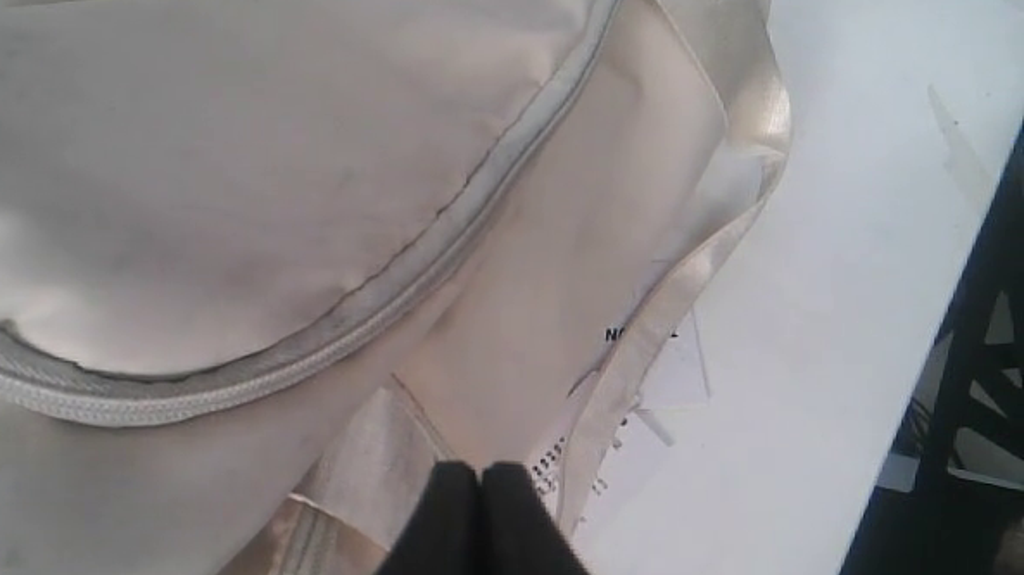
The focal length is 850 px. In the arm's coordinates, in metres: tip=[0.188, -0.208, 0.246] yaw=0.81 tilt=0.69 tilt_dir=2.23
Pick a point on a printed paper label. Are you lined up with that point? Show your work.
Printed paper label: at (684, 375)
Going straight down, the gripper lands at: (398, 563)
Offset right in the picture: about 0.121 m
Offset up in the picture: about 0.078 m
Picture right, in the arm's axes = (cos(yaw), sin(yaw)) = (cos(0.81), sin(0.81)) = (0.689, 0.724)
Picture up, in the arm's axes = (-sin(yaw), cos(yaw)) = (-0.724, 0.689)
Move = offset right * picture right + offset up * picture up = 0.121 * (0.689, 0.724) + 0.078 * (-0.724, 0.689) = (0.027, 0.141) m
Target = tip + move = (0.188, -0.208) + (0.027, 0.141) = (0.215, -0.067) m
Length of the move = sqrt(0.027^2 + 0.141^2) = 0.144 m
Lined up (within 0.02 m)? 0.144 >= 0.02, so no
